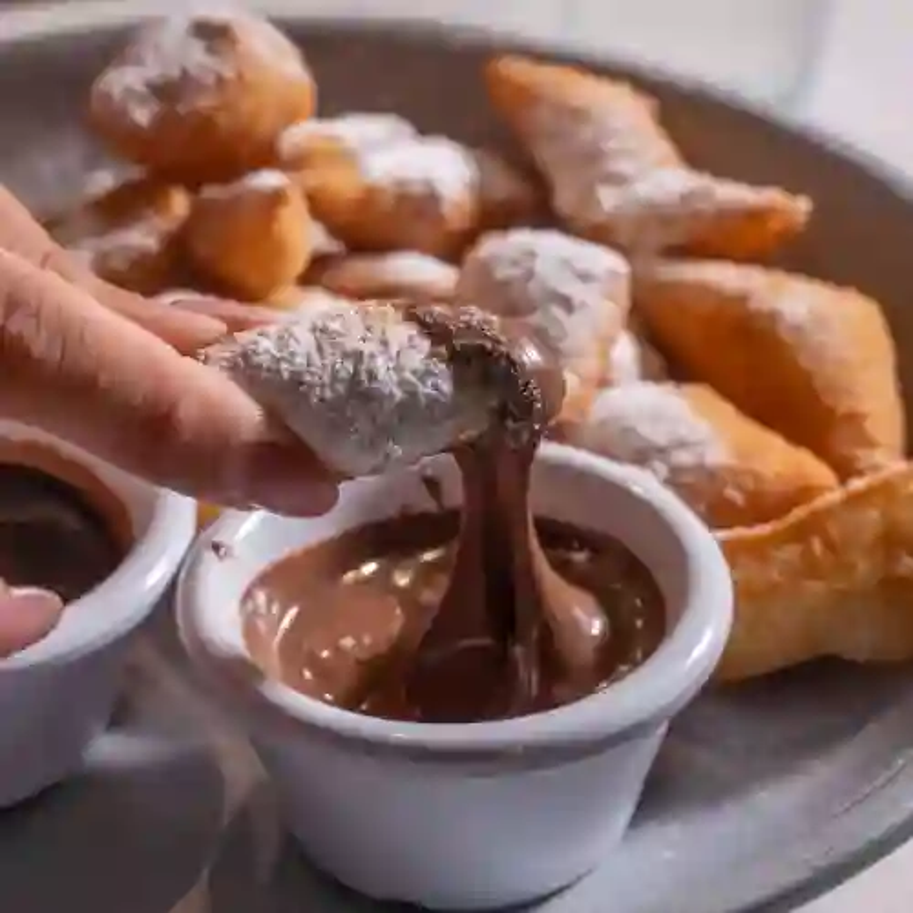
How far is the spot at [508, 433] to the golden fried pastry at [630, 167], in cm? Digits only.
12.5
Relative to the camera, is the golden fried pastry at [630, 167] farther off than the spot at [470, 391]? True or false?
True
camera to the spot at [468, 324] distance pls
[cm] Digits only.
30.6
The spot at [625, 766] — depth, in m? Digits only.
0.316
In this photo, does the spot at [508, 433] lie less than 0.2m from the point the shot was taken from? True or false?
False
